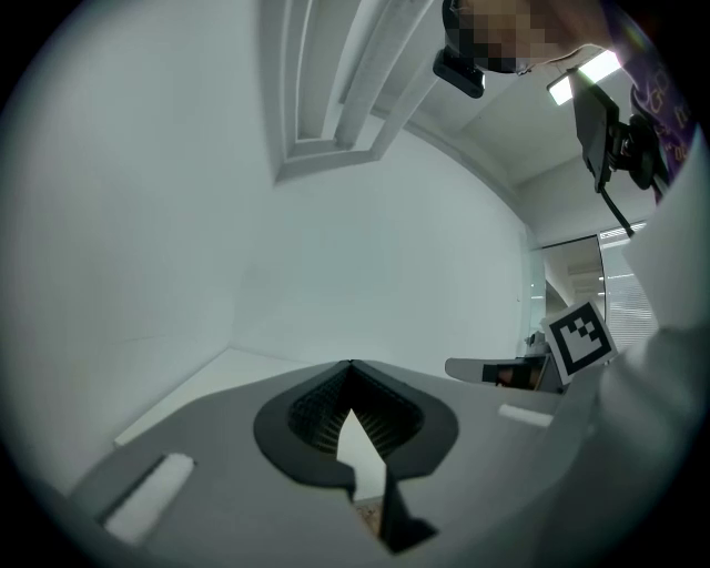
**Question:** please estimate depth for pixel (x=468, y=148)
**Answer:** Around 61.7in

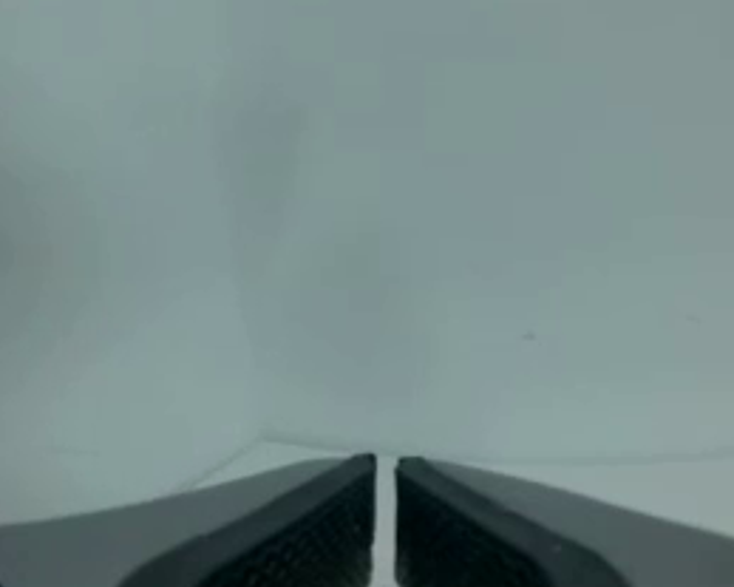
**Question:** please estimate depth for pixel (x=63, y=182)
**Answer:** Around 16.8in

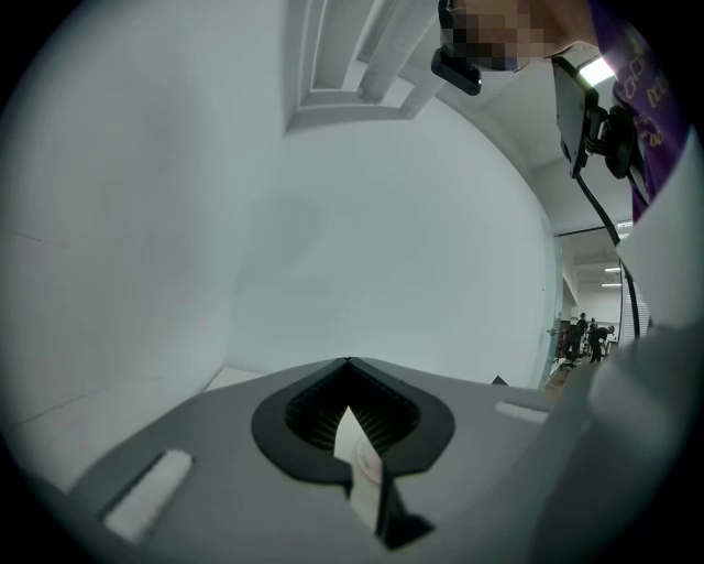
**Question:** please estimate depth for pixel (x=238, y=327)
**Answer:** Around 16.8in

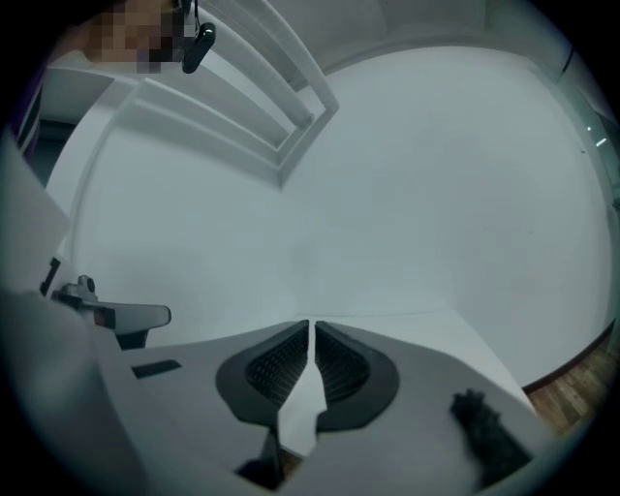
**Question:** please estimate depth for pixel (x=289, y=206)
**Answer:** Around 35.2in

